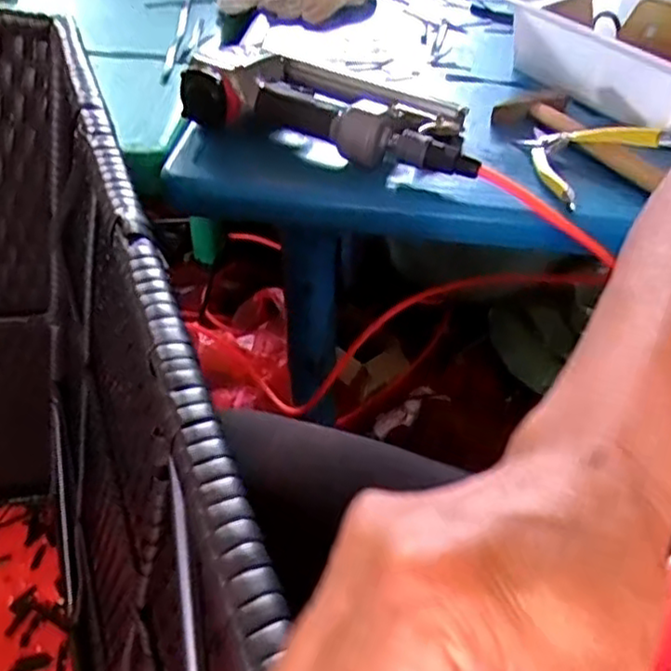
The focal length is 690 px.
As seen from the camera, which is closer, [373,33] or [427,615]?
[427,615]

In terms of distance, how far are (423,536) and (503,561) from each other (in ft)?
0.06

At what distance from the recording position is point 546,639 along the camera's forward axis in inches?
5.66

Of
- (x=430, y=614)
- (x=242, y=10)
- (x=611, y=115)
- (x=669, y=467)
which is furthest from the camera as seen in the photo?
(x=242, y=10)

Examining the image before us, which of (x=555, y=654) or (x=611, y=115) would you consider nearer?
(x=555, y=654)

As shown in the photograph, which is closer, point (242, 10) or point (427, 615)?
point (427, 615)

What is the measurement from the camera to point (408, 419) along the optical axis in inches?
42.52

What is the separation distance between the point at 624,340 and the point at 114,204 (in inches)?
10.76

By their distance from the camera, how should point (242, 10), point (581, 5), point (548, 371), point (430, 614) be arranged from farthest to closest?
point (548, 371) > point (242, 10) > point (581, 5) > point (430, 614)

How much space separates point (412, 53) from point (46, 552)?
792 millimetres

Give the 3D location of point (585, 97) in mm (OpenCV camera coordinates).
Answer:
(288, -275, 799)

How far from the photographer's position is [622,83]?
0.74m

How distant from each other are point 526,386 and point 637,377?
100.0 cm

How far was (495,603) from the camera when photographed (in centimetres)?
14.1

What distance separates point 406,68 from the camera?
84.6cm

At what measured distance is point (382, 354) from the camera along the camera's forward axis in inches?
43.62

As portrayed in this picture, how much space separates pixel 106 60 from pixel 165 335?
738 millimetres

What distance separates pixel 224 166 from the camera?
0.64m

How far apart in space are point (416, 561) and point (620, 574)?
0.05 m

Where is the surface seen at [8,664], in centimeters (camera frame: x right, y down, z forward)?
(-37.2, 37.5, 78.7)

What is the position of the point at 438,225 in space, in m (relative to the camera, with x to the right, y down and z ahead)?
(0.091, -0.098, 0.615)

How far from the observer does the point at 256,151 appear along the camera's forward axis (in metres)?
0.67

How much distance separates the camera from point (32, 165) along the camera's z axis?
0.66m
